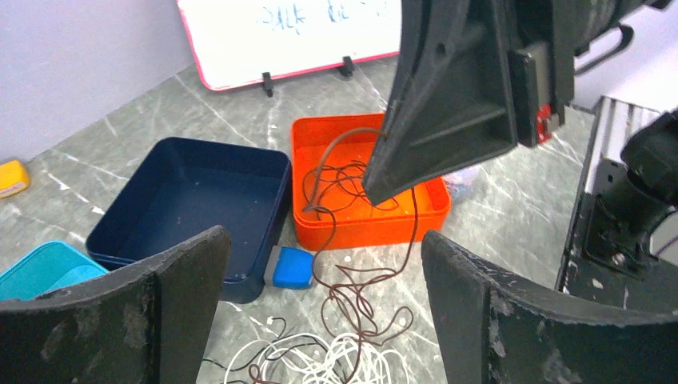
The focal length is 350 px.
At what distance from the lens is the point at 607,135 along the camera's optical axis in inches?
22.44

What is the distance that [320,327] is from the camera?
1.194 ft

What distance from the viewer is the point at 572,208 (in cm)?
47.2

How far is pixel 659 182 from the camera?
14.47 inches

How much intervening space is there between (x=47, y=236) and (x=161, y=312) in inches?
18.05

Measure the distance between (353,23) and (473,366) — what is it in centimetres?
63.9

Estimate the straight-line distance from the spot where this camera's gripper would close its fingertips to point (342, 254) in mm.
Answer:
276

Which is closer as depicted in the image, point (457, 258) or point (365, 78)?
point (457, 258)

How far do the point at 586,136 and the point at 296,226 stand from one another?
51.0 cm

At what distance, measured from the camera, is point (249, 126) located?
1.846ft

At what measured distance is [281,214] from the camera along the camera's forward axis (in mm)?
416

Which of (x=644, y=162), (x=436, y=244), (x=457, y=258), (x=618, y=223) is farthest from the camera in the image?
(x=618, y=223)

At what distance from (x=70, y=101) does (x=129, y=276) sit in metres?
0.585

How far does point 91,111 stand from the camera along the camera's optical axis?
55.3 centimetres

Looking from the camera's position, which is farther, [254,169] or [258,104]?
[258,104]

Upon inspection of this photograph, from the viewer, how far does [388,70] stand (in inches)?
26.71

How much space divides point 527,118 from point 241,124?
481 mm

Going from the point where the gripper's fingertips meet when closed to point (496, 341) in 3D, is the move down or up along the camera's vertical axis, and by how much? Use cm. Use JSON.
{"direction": "down", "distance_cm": 1.7}

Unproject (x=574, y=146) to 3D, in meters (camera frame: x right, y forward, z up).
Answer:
(0.381, 0.551, 0.076)

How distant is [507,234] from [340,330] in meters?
0.247

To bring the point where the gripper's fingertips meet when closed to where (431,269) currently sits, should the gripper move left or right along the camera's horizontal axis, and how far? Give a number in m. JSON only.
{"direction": "right", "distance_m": 0.042}

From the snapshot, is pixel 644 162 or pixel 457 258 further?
pixel 644 162

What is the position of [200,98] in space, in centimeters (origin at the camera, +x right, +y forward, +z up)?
(-24.4, 60.9, 16.9)

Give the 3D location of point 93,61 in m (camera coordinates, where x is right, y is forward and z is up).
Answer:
(-0.379, 0.529, 0.206)

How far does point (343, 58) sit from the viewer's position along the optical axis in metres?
0.631

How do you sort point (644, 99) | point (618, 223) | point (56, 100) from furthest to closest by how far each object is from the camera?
1. point (644, 99)
2. point (56, 100)
3. point (618, 223)

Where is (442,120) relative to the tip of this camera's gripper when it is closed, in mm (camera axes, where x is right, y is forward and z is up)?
(58, 21, 54)
